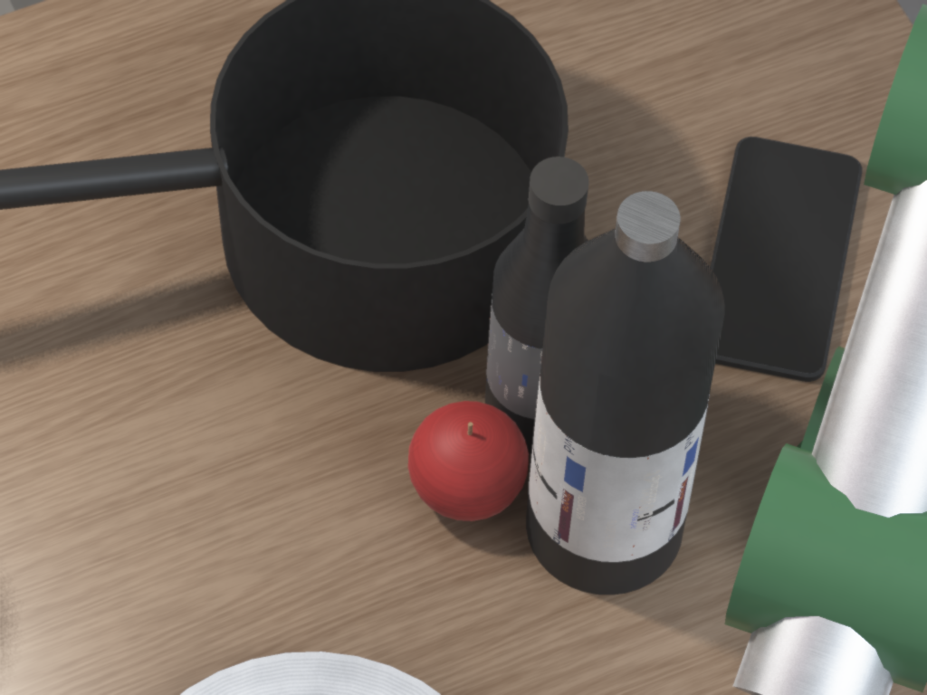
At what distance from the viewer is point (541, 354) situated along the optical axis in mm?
1727

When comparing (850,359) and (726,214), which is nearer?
(850,359)

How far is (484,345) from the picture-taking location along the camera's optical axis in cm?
185.5

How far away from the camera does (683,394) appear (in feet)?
5.256

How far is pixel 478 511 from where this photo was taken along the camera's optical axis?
1764 mm

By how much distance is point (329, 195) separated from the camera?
74.89 inches

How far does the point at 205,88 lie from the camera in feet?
6.379

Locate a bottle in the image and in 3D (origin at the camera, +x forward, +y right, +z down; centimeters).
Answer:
[622, 401], at (159.5, 7.9, 2.7)

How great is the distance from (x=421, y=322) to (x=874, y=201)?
301 mm

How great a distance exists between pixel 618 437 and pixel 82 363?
0.368 meters

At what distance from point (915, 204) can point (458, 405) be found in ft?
1.295

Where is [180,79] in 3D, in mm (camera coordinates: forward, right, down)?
(1947, -171, -162)

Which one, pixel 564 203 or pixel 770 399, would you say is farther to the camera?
pixel 770 399

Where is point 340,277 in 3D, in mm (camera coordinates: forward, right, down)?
(1760, -67, -38)

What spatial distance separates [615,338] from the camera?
1567 mm

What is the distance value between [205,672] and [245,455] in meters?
0.136

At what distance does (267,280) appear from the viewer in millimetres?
1808

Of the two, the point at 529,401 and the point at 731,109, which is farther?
the point at 731,109

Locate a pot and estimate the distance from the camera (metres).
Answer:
(359, 172), 1.911 metres
